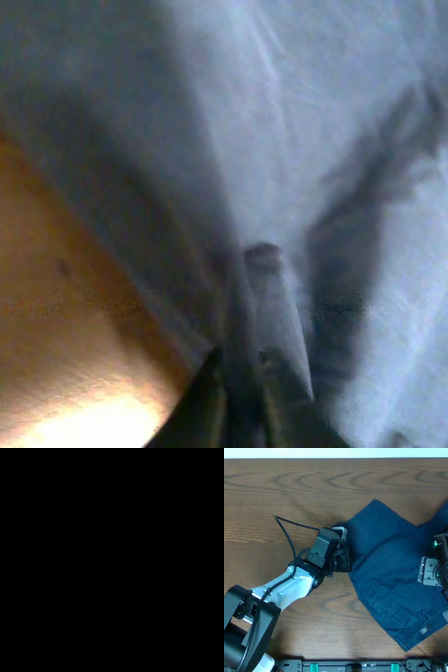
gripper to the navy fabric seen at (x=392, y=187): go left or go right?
Right
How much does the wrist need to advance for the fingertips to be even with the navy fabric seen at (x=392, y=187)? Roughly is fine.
Around 11 centimetres
